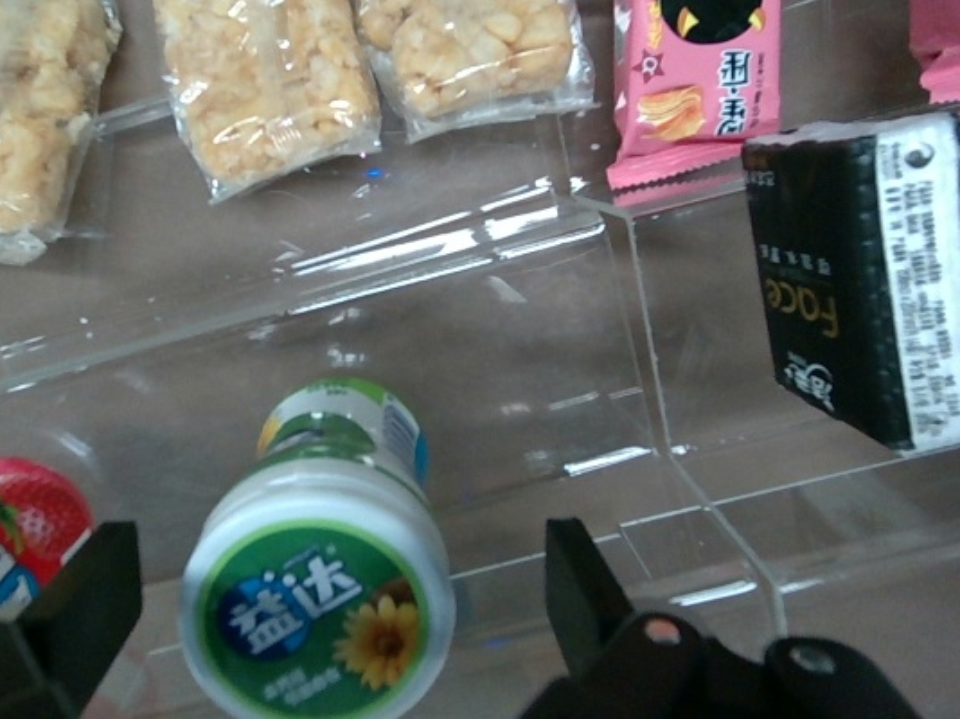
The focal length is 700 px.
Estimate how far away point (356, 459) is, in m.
0.15
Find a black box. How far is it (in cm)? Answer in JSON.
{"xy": [853, 279], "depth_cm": 15.6}
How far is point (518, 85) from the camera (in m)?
0.23
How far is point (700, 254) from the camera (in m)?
0.29
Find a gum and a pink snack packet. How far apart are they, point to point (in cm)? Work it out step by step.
Gum: pixel (324, 576), depth: about 13.3 cm
Pink snack packet: pixel (691, 9), depth: about 21.5 cm
Difference across the image: about 17.8 cm
Depth difference = 21.5 - 13.3 = 8.2 cm
Straight-line distance = sqrt(difference across the image^2 + depth difference^2) = sqrt(17.8^2 + 8.2^2) = 19.6 cm
